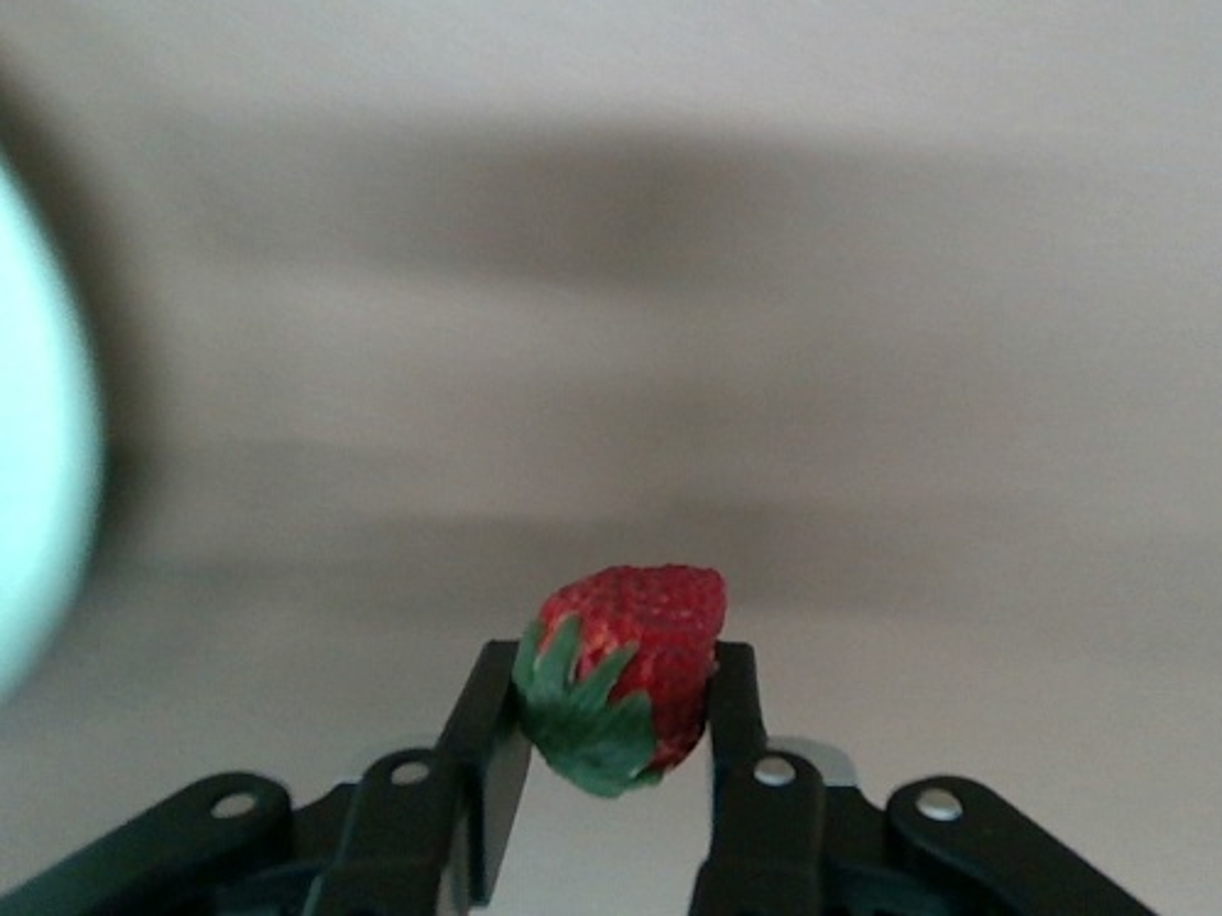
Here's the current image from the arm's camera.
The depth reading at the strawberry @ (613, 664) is 0.133 metres.
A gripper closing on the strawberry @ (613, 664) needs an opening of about 0.029 metres.
